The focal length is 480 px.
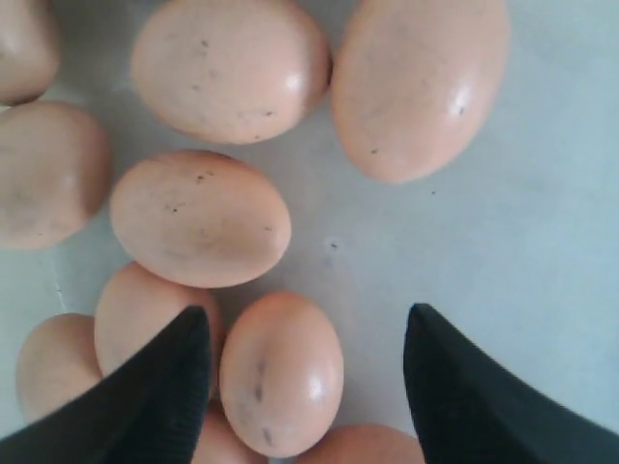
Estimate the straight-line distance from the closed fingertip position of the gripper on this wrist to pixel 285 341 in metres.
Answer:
0.03

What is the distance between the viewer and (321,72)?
0.13 metres

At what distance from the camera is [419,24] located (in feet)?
0.37

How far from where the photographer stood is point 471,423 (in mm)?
75

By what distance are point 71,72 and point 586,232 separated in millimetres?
192

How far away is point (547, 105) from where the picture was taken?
15.2 centimetres

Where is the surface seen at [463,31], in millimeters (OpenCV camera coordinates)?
(36, -42, 111)

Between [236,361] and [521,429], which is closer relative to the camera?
[521,429]

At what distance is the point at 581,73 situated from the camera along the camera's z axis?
14.8 cm

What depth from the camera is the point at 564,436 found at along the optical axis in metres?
0.07

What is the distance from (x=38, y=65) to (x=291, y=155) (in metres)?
0.09

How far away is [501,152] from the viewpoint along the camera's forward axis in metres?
0.16

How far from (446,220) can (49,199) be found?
131 millimetres

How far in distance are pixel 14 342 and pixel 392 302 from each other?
17.6 centimetres

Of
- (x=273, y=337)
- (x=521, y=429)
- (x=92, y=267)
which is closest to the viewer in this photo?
(x=521, y=429)

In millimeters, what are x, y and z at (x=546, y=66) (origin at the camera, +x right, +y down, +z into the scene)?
(74, -45, 149)

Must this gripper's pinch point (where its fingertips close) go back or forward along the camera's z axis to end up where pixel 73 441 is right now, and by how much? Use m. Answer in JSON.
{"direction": "back", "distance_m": 0.055}

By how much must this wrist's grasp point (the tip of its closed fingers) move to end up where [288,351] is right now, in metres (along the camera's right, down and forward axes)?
(-0.005, 0.010, 0.022)

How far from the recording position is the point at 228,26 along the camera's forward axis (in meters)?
0.12

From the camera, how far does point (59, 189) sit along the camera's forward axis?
0.496ft

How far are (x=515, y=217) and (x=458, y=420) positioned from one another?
10.0 cm

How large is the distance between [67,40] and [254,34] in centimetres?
9.6

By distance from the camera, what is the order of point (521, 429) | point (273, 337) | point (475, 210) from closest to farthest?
point (521, 429)
point (273, 337)
point (475, 210)

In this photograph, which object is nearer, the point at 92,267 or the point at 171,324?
the point at 171,324

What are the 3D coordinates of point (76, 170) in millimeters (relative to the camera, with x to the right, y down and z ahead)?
(-73, -13, 153)

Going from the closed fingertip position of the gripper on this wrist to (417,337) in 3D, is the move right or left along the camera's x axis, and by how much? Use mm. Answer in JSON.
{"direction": "right", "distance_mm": 24}

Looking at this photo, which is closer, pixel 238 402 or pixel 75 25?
pixel 238 402
